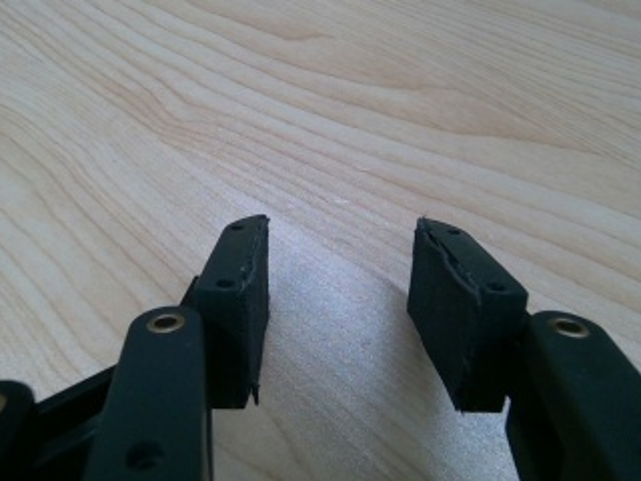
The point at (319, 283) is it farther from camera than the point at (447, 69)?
No
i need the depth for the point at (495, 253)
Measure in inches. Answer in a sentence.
It's roughly 5 inches from the lens.
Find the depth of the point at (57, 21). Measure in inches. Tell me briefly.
7 inches.
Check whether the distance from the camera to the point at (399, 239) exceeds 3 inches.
Yes
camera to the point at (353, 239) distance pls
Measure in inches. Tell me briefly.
Roughly 5 inches.
